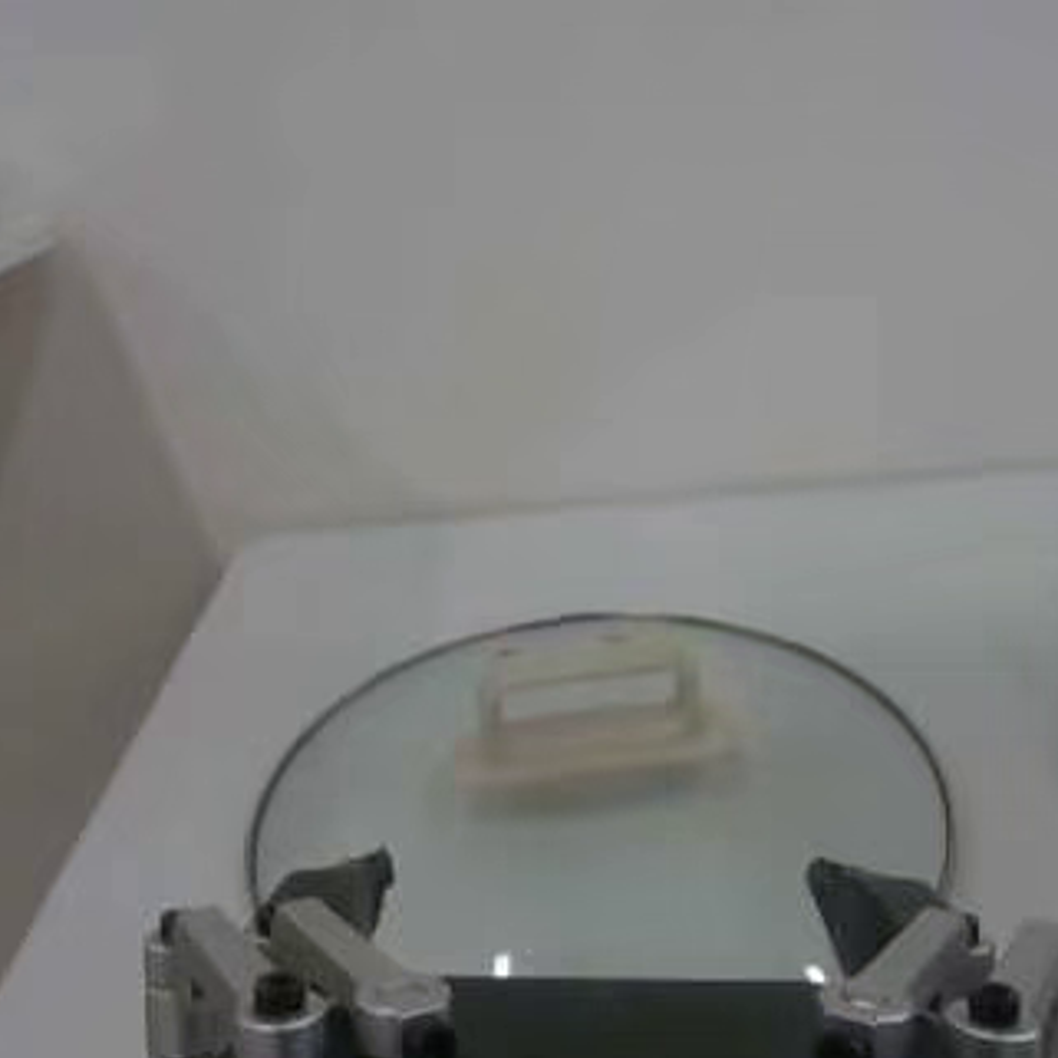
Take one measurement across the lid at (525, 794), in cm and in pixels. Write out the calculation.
Physical size ≈ 28.3 cm
Edge pixels: (269, 790), (948, 802)
Size in pixels = sqrt((948 - 269)^2 + (802 - 790)^2) = 679 px
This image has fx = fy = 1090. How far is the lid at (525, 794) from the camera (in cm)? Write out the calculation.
Distance from the camera = focal length * physical size / size in pixels = 1090 * 28.3 / 679 = 45.4 cm
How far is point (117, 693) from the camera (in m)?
0.776
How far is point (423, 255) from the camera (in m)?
0.630
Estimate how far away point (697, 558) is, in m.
0.624
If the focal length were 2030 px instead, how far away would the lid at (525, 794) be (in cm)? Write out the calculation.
Distance from the camera = focal length * physical size / size in pixels = 2030 * 28.3 / 679 = 84.6 cm
